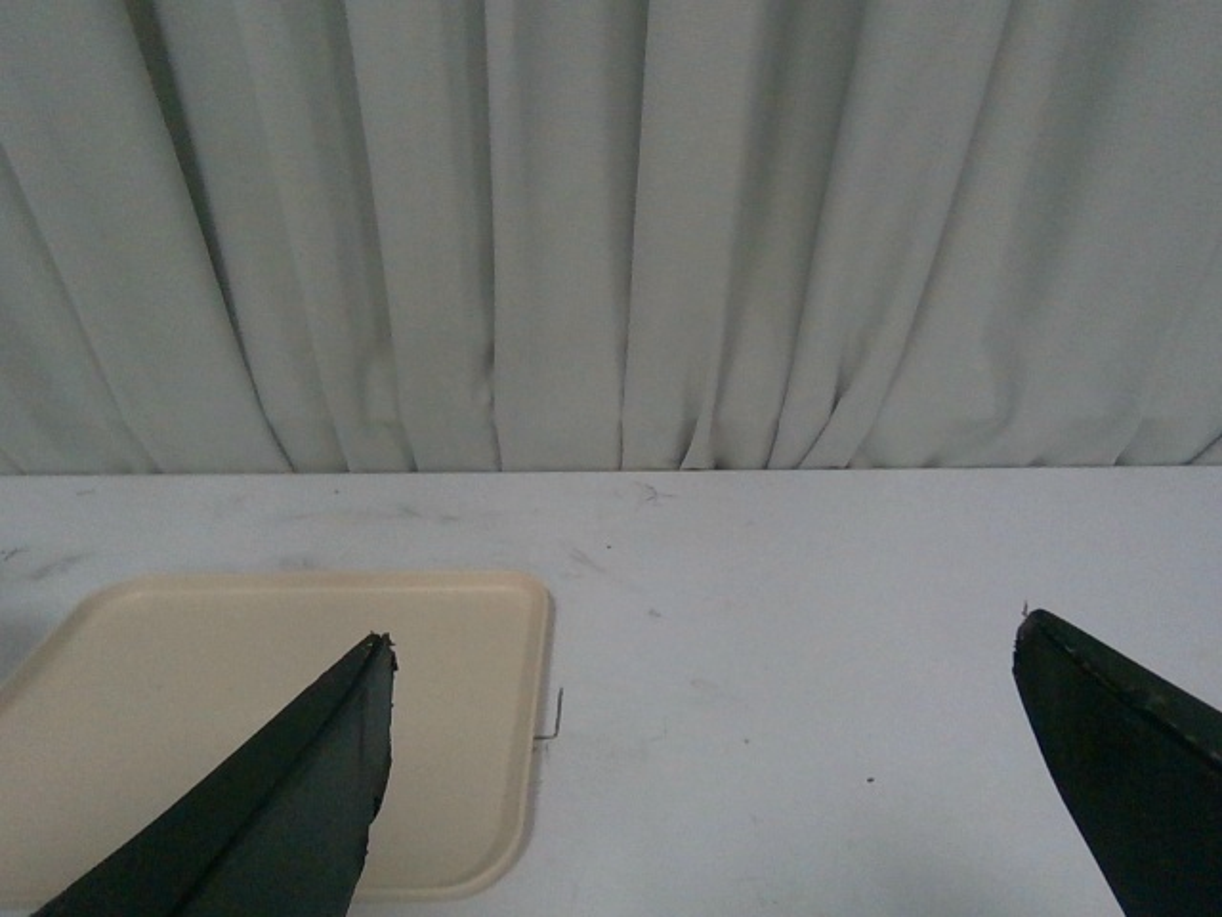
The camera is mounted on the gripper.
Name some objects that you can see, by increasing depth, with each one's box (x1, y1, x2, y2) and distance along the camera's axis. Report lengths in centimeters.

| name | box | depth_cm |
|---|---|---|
| beige plastic tray | [0, 573, 550, 906] | 43.9 |
| grey curtain | [0, 0, 1222, 472] | 52.4 |

